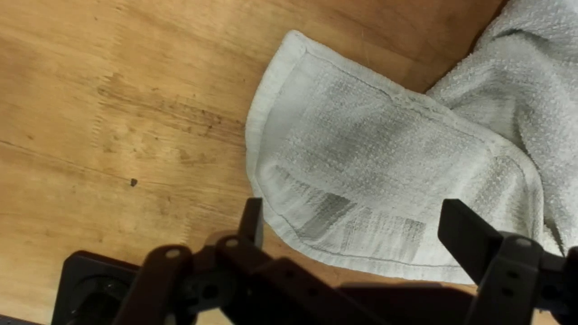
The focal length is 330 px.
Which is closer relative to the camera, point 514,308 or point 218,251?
point 514,308

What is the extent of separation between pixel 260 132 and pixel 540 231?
210mm

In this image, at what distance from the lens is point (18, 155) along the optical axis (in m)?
0.238

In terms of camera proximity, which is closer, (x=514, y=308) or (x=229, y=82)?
(x=514, y=308)

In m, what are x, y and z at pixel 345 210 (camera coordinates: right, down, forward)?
(0.041, 0.034, 0.248)

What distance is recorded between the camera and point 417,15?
0.733 ft

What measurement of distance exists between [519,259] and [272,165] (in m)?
0.149

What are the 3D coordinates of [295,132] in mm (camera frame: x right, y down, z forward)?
(4, -21, 226)

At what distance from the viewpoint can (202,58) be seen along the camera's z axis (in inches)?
8.87

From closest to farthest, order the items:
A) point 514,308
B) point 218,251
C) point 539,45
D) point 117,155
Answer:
point 514,308 → point 218,251 → point 539,45 → point 117,155

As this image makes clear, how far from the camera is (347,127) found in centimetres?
23.9

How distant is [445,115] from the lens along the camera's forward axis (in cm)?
22.1

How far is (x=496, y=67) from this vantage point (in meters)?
0.209

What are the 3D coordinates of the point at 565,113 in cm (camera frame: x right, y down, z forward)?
(16.5, -3.1, 20.0)

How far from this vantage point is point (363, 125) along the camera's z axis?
0.779 ft

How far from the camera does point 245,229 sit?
12.7cm

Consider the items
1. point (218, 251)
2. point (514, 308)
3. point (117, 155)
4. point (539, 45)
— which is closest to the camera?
point (514, 308)

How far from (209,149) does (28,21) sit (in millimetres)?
140

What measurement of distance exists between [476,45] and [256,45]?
148 millimetres

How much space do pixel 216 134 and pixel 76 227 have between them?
5.22 inches

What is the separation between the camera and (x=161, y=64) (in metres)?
0.225

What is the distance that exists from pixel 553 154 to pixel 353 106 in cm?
12.9

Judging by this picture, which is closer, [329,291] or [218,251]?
[329,291]
